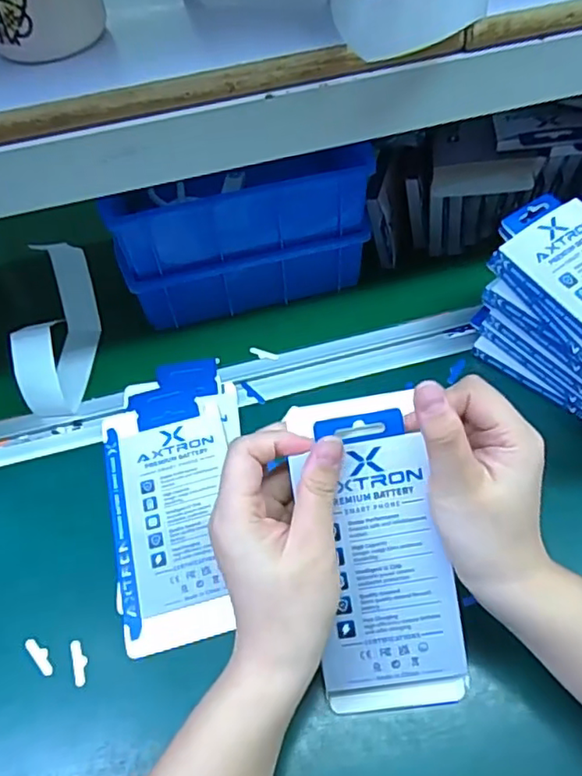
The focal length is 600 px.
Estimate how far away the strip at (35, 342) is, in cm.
47.5
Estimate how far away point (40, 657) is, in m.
0.37
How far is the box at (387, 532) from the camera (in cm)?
32.8
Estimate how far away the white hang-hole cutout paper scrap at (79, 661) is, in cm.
36.8
